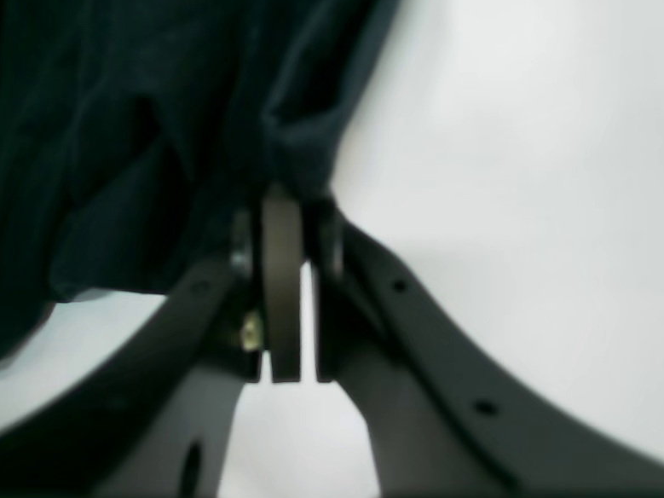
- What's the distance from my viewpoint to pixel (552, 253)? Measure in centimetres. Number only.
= 16
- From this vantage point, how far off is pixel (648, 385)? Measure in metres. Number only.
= 0.15
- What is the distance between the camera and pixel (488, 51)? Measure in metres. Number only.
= 0.16
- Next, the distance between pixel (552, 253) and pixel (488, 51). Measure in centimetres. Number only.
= 7
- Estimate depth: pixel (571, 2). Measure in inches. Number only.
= 6
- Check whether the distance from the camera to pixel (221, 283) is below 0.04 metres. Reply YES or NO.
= NO.
